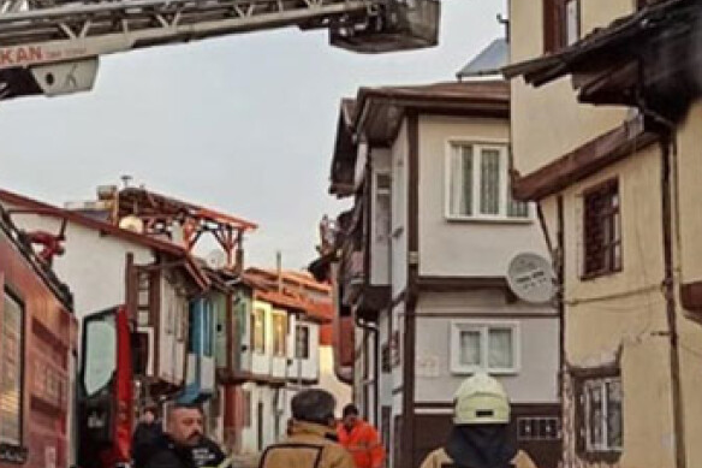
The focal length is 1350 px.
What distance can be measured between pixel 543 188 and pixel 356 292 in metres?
12.0

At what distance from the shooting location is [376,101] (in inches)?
992

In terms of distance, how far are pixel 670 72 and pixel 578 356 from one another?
15.8ft

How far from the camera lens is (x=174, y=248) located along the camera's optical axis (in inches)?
1591

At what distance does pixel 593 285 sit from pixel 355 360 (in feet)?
68.8

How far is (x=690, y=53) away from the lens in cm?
1215

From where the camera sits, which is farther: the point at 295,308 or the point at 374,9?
the point at 295,308

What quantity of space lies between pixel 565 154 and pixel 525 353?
29.2ft

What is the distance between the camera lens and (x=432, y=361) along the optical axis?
24652 mm

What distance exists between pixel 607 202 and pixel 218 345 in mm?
38621

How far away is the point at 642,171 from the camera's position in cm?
1445

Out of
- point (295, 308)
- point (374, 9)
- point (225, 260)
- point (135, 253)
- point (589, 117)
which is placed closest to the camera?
point (374, 9)

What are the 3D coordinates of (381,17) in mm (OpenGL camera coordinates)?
(294, 2019, -12688)

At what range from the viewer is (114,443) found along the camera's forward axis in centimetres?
1106

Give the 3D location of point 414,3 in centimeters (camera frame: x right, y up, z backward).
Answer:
(61, 219, -1287)

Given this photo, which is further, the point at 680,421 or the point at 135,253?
the point at 135,253

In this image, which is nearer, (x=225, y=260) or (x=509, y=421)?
(x=509, y=421)

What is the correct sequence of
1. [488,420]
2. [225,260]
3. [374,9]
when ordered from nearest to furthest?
[488,420] < [374,9] < [225,260]

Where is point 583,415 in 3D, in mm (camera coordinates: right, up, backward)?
(2818, -2199, -16091)

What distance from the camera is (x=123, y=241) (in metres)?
38.7

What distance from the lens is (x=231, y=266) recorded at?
5507 cm

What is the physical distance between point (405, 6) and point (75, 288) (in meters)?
25.3

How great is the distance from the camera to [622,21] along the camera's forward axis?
1274cm
